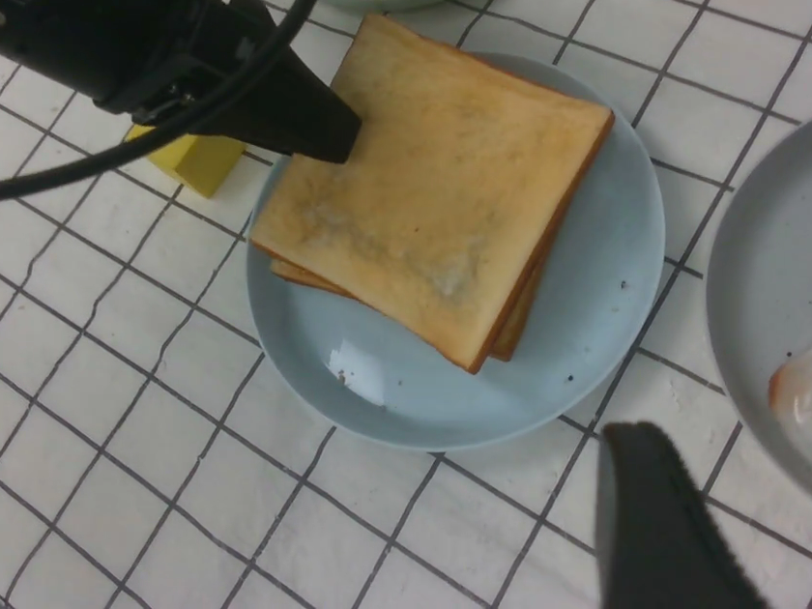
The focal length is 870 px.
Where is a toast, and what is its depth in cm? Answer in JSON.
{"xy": [417, 223], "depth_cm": 36.6}
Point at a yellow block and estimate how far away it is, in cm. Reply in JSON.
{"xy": [198, 158], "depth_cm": 43.8}
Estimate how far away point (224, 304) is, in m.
0.43
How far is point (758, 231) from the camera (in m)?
0.36
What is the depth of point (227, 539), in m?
0.39
